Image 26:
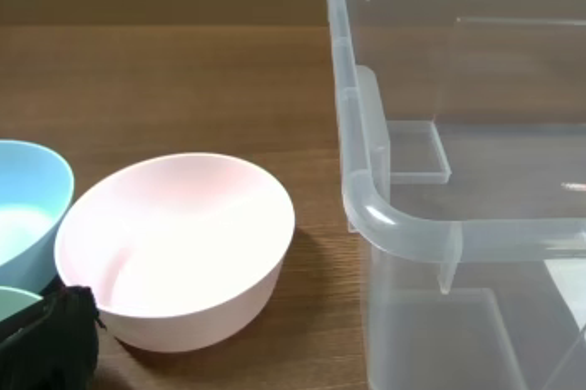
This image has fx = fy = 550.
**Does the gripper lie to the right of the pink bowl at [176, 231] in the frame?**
yes

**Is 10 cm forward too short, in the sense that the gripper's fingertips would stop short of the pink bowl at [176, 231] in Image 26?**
yes

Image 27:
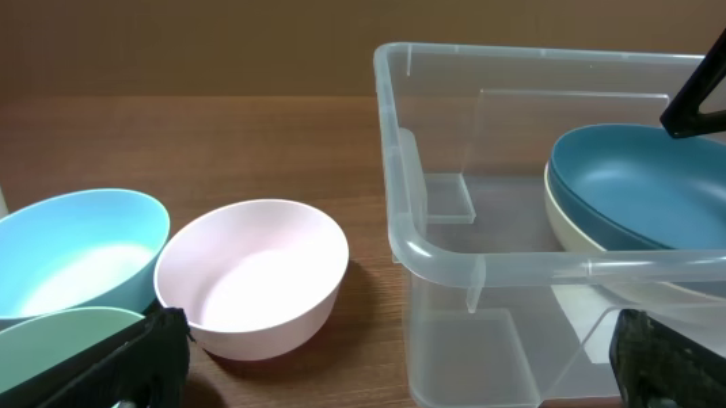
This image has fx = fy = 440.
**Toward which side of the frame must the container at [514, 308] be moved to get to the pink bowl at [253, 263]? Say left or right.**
left

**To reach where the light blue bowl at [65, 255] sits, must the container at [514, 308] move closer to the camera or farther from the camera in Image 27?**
farther

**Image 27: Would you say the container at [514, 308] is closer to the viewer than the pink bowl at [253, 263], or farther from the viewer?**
closer

